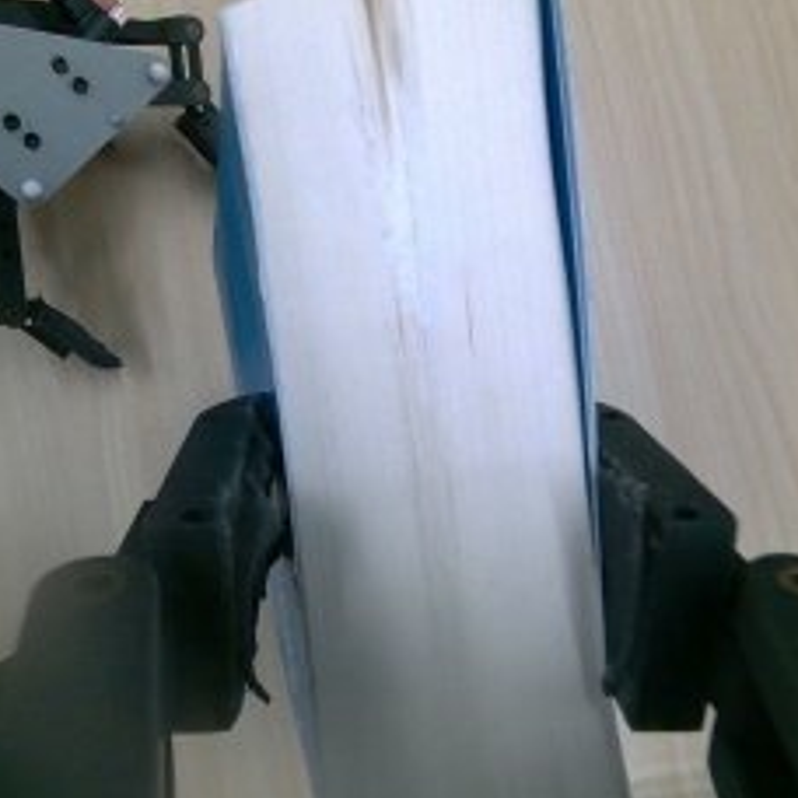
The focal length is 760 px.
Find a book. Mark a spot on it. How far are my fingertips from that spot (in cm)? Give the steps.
Where the fingertips would meet: pixel (398, 470), depth ≈ 11.2 cm
Book: pixel (397, 250), depth ≈ 8.6 cm
Forward = object depth - fingertip depth = 8.6 - 11.2 = -2.6 cm
Right of the fingertips ≈ -0.2 cm
Down from the fingertips ≈ -2.7 cm
Total distance = √(forward² + right² + down²) = √((-2.6)² + (-0.2)² + (-2.7)²) = 3.8 cm
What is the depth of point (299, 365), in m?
0.088
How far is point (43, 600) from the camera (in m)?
0.068
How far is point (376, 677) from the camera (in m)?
0.089
